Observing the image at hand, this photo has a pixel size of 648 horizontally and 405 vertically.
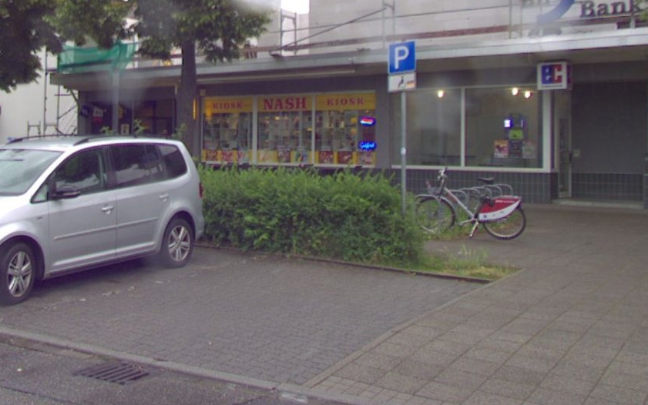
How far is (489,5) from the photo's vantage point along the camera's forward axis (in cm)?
2003

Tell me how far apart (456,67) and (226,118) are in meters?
7.67

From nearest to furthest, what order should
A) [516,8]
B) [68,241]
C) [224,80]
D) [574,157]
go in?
1. [68,241]
2. [516,8]
3. [574,157]
4. [224,80]

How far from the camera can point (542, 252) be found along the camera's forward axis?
1189 centimetres

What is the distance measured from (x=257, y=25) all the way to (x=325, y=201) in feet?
21.4

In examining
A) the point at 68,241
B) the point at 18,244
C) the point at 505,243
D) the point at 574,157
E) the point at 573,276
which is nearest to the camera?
the point at 18,244

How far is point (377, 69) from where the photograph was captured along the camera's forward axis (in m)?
20.9

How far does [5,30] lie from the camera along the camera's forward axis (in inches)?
849

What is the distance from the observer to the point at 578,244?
13090 mm

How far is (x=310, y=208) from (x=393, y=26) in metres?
11.6

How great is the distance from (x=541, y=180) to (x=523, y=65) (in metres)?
2.73

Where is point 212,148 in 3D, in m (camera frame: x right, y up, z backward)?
(-3.59, 1.69, -24.77)

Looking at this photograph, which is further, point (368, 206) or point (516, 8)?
point (516, 8)

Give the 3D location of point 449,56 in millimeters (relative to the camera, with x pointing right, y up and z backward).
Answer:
(2926, 3437, -19349)

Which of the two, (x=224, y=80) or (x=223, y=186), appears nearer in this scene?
(x=223, y=186)

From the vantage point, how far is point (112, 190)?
27.4 feet

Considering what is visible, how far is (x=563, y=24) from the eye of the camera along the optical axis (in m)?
18.5

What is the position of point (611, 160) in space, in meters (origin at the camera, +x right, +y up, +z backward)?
(6.85, 1.07, -20.86)

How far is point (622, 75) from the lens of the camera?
19.1 metres

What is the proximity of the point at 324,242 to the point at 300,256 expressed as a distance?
0.36 metres

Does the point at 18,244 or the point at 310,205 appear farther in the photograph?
the point at 310,205

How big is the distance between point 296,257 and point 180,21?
680cm

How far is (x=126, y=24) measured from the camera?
18406mm
